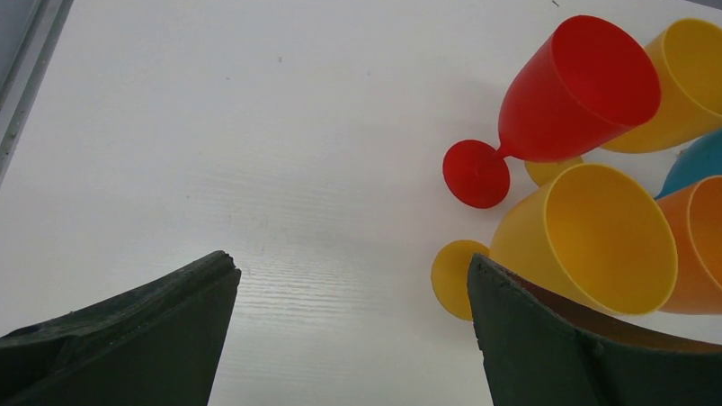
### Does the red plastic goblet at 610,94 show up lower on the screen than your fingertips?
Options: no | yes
no

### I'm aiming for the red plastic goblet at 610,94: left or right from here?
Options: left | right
right

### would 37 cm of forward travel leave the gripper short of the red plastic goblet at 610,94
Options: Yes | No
No

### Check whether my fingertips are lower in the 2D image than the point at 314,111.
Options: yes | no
yes

